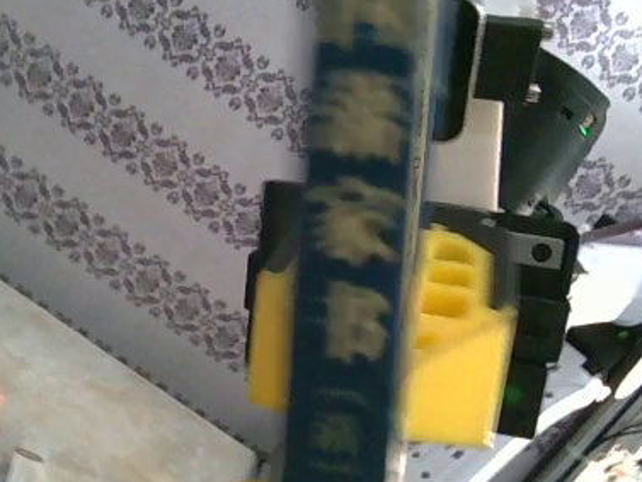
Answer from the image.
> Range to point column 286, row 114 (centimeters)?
77.7
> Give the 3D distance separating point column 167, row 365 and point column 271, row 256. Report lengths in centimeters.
66.5
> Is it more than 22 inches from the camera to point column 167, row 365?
Yep
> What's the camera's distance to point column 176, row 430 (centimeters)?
70.6
